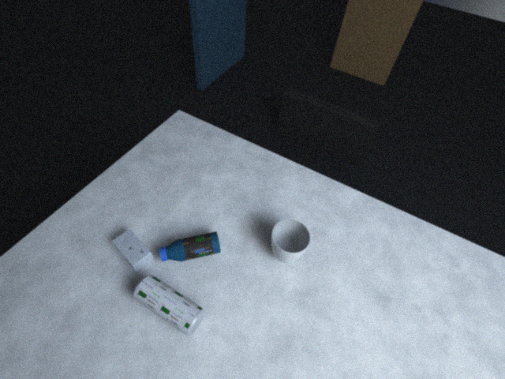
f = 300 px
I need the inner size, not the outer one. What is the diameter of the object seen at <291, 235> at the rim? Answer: 7.8 centimetres.
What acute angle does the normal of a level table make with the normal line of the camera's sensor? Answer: 38°.
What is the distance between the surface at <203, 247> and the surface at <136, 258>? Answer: 14.1 centimetres.
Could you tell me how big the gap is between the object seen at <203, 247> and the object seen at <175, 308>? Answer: 3.5 centimetres.
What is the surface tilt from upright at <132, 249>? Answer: 86°.
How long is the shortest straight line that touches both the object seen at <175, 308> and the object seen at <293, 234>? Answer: 18.1 centimetres.
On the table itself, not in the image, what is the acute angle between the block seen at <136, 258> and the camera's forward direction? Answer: 51°.
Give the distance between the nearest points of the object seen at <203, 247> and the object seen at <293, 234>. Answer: 11.0 centimetres.
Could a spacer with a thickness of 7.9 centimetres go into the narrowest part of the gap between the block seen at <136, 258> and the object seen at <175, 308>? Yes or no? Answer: No.
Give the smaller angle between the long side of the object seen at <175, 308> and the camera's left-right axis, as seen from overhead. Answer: 31°.
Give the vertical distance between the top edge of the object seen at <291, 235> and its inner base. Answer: 6.8 centimetres.
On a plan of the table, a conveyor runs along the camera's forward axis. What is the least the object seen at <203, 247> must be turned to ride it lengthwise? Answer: 69°.
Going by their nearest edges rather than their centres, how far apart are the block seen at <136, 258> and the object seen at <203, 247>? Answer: 1.8 centimetres.
